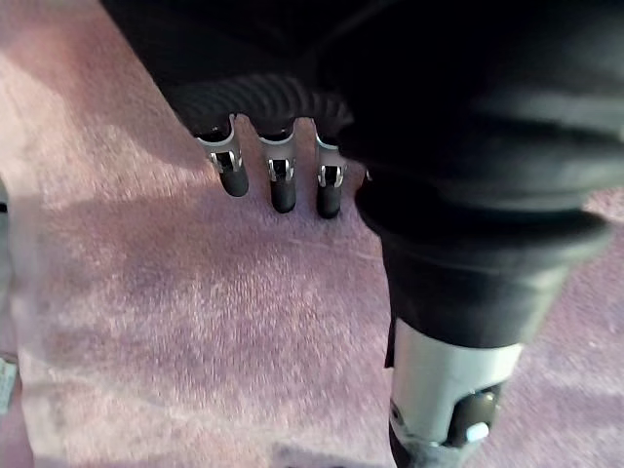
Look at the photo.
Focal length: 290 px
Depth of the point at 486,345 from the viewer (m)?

0.06 m

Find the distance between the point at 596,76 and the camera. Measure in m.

0.05 m

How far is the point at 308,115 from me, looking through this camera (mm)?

79 mm

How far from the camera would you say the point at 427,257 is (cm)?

6 cm

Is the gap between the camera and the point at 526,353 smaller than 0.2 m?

Yes

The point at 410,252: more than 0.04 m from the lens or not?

Yes

